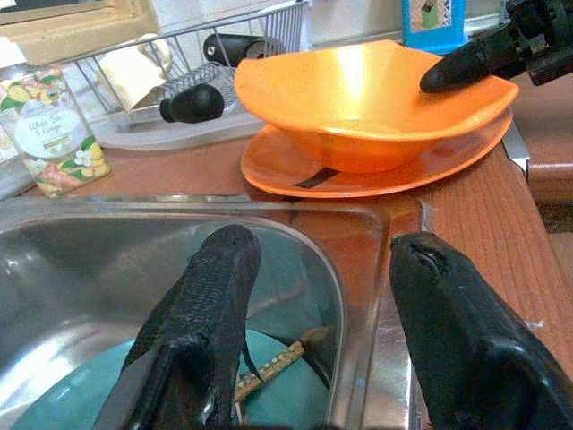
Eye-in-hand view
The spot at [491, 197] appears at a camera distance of 0.23 meters.
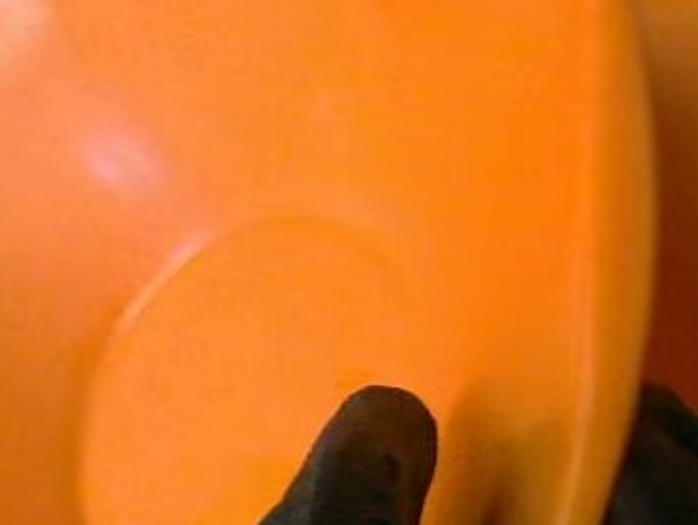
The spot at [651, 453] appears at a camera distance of 0.07 meters.
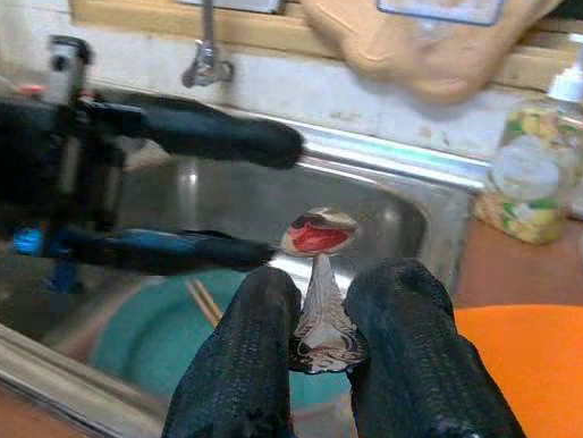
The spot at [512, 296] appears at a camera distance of 0.36 meters.
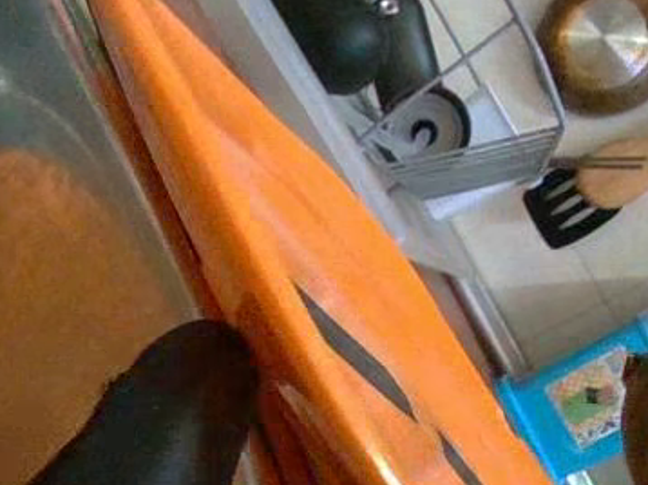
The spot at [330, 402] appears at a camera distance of 0.08 meters.
